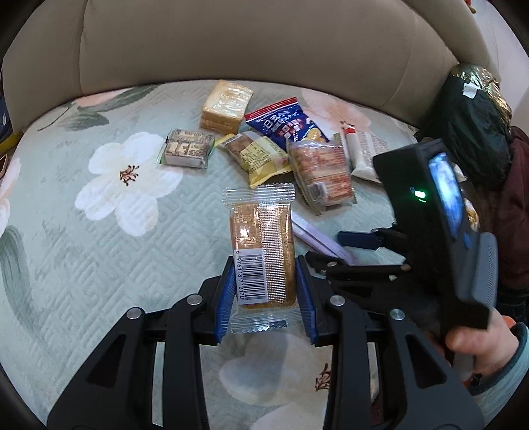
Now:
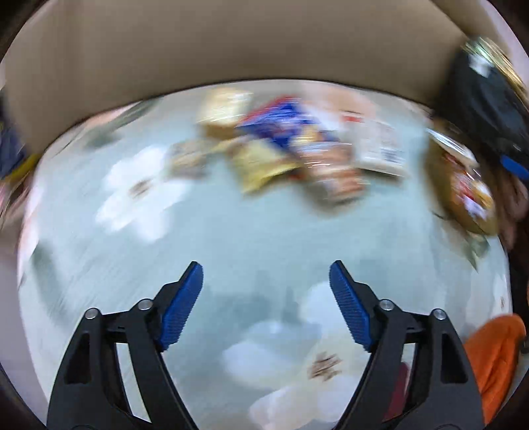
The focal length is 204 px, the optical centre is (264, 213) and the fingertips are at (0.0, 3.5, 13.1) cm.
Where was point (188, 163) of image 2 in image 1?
[185, 153]
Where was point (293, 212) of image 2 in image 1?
[293, 215]
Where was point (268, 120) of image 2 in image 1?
[271, 119]
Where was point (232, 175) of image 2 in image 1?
[231, 171]
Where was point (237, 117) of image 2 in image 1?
[240, 111]
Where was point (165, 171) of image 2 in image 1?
[158, 159]
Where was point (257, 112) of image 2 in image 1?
[260, 110]
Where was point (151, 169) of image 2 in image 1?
[141, 156]
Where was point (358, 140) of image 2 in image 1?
[354, 149]
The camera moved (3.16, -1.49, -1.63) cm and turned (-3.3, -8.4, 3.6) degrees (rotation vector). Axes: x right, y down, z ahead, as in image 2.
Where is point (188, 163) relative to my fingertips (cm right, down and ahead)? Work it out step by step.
Match in image 1: (185, 153)
Lens distortion: small
Without the rotation = (185, 153) rotated by (3.3, 8.4, -3.6) degrees = (213, 147)
Shift in x = 213 - 188 = 25 px
Pixels from centre = 213 - 264 = -51 px
Depth = (focal length * move right - pixels from centre * move ahead) / shift = (204 * 3.16 - (-51) * (-1.63)) / 25 = (644.64 - 83.13) / 25 = 561.51 / 25 = 22.5 cm
Right of the camera ≈ -9.0 cm
Down from the camera ≈ -5.9 cm
From the fingertips = (right, down, depth) - fingertips = (-9.0, -5.9, 22.5) - (0.0, 3.5, 13.1) = (-9.0, -9.4, 9.4) cm
Would the fingertips close on that exact spot? no
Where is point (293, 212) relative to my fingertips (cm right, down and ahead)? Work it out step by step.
Match in image 1: (293, 215)
Lens distortion: small
Without the rotation = (293, 215) rotated by (3.3, 8.4, -3.6) degrees = (324, 200)
Shift in x = 324 - 293 = 31 px
Pixels from centre = 324 - 264 = 60 px
Depth = (focal length * move right - pixels from centre * move ahead) / shift = (204 * 3.16 - 60 * (-1.63)) / 31 = (644.64 - (-97.8)) / 31 = 742.44 / 31 = 23.9 cm
Right of the camera = (x - centre x) * depth / focal length = (293 - 264) * 23.9 / 204 = 3.4 cm
Down from the camera = (y - centre y) * depth / focal length = (212 - 213) * 23.9 / 204 = -0.1 cm
From the fingertips = (right, down, depth) - fingertips = (3.4, -0.1, 23.9) - (0.0, 3.5, 13.1) = (3.4, -3.6, 10.8) cm
Would the fingertips close on that exact spot? no
